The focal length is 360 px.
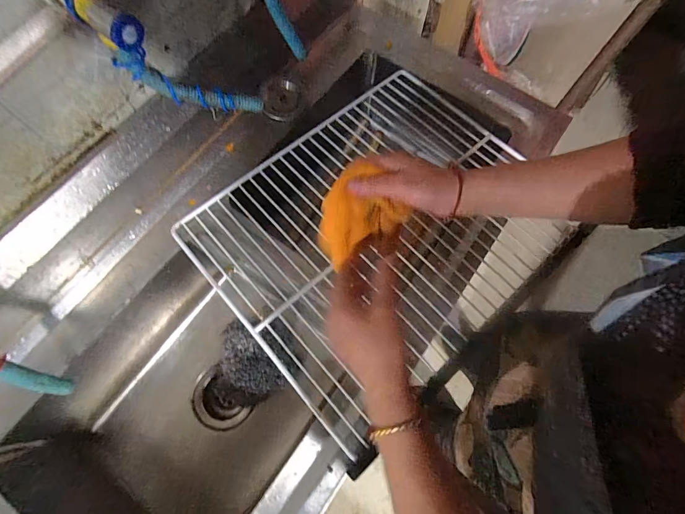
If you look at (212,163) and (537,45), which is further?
(537,45)

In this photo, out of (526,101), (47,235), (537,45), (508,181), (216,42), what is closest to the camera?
(508,181)

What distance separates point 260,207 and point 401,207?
26.6cm

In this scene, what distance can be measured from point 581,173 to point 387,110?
381mm

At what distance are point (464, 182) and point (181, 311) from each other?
0.553 m

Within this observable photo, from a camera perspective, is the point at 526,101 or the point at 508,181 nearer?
the point at 508,181

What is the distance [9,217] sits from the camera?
1.443 ft

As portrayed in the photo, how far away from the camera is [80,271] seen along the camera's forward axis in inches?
20.54

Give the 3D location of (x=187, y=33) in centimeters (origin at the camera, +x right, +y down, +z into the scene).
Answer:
(-21.8, -31.6, 51.0)

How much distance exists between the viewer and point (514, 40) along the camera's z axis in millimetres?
966

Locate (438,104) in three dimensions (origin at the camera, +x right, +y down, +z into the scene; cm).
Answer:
(17.1, -27.1, 64.3)

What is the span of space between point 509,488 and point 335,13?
0.856 m

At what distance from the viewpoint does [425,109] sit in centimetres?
64.1

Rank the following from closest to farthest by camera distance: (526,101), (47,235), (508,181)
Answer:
(508,181), (47,235), (526,101)

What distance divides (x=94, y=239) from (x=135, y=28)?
0.329 m

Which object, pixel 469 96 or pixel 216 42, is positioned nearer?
pixel 216 42

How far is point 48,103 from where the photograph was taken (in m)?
0.409

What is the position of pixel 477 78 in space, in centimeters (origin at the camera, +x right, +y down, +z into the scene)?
(24.7, -32.5, 65.9)

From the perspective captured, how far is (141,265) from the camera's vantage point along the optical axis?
537 mm

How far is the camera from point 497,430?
524 mm

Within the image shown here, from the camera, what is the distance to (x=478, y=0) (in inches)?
33.78

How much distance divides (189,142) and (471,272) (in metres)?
0.482

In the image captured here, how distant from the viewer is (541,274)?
1.709ft
